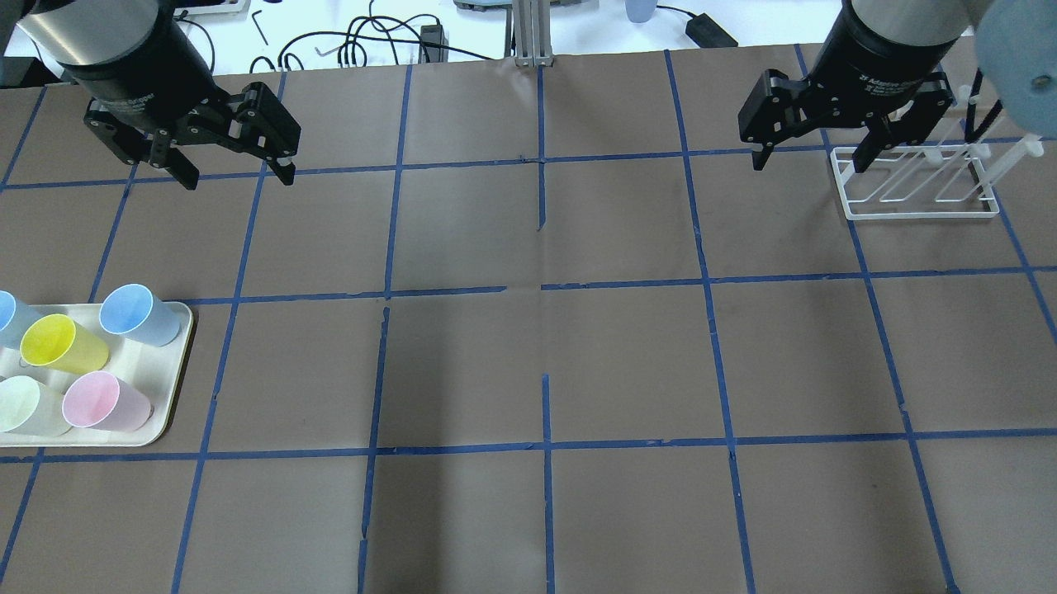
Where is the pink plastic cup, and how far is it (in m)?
(100, 399), 0.807 m
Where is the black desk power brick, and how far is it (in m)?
(700, 28), 1.159 m
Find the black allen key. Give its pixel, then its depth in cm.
(257, 12), 129.1 cm
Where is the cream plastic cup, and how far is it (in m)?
(28, 406), 0.773 m
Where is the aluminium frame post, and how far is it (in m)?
(532, 18), 0.970 m
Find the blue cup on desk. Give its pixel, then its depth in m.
(637, 11), 1.176 m
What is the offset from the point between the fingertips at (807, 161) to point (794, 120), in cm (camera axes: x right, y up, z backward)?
-3.7, 2.1, 5.7
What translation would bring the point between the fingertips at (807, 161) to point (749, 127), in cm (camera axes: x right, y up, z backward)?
-7.5, 1.6, 5.5
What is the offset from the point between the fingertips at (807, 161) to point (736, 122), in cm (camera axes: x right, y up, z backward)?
-8.3, 2.2, 4.7
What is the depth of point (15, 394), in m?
0.803
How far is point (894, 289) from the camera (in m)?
0.854
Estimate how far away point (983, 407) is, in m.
0.777
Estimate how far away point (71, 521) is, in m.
0.779
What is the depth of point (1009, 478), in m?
0.740
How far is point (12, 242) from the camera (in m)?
0.977
